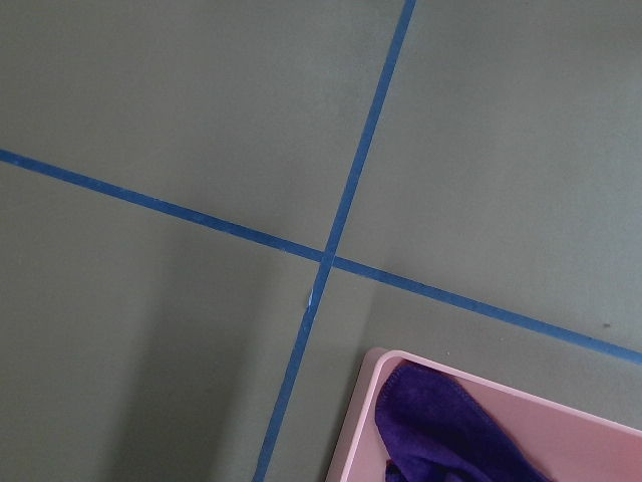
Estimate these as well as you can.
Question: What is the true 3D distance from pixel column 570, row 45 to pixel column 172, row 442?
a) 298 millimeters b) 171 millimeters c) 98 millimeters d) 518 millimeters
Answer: d)

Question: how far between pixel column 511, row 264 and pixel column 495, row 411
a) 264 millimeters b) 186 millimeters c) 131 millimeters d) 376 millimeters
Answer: c)

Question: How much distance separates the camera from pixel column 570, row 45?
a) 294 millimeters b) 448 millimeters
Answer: b)

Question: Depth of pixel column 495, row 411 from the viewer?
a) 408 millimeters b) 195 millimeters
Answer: a)

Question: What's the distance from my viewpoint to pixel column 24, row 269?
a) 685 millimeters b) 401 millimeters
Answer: b)

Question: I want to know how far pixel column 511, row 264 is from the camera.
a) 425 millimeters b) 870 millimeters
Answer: a)

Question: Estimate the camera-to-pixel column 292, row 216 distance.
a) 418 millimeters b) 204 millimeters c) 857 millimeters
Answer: a)

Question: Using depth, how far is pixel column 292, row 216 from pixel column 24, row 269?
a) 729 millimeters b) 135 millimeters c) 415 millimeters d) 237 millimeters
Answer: d)

